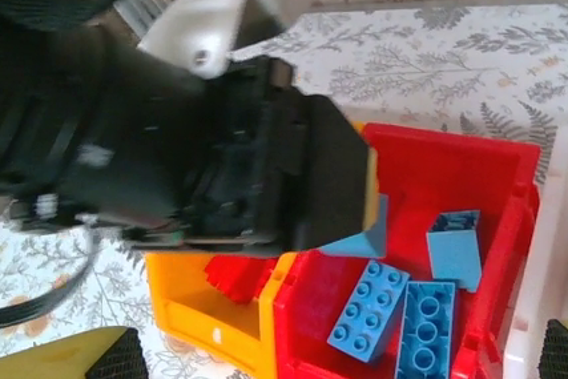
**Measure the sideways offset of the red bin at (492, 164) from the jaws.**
9.8 cm to the right, more or less.

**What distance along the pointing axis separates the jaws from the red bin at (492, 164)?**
Looks like 22.0 cm.

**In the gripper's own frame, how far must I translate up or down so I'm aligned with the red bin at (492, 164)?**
Shift 7.3 cm down.

